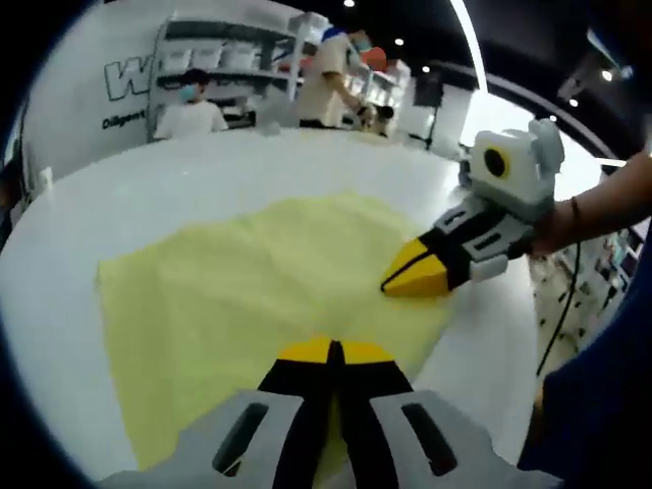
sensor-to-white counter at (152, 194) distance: 25.0cm.
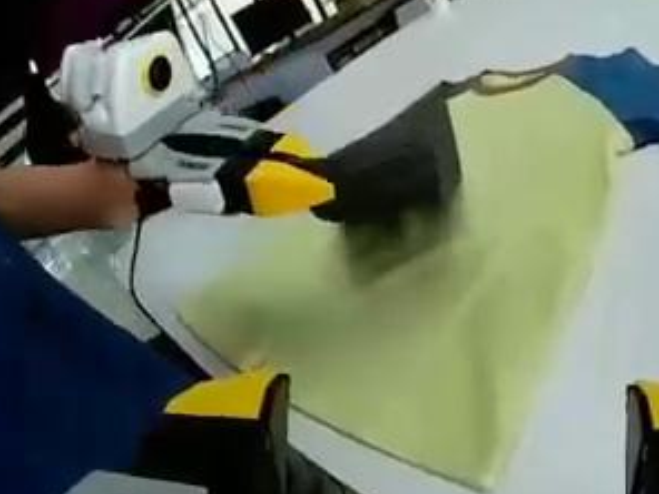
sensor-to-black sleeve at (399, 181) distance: 26.6cm.
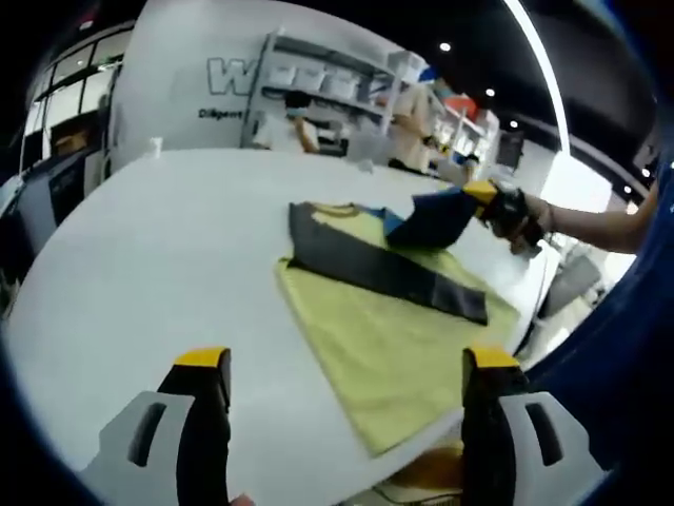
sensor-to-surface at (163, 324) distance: 16.1cm.
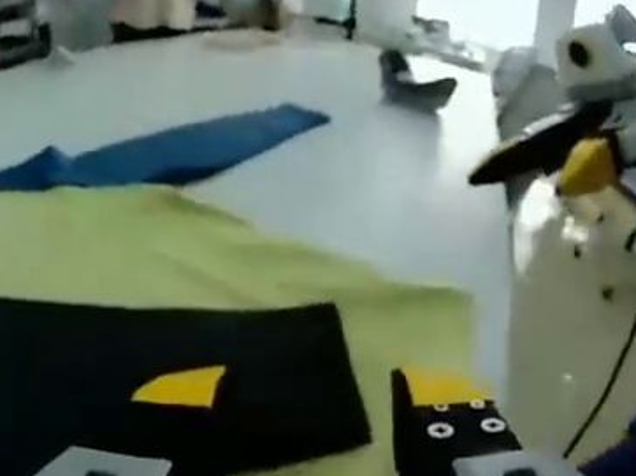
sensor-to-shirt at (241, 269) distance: 23.3cm.
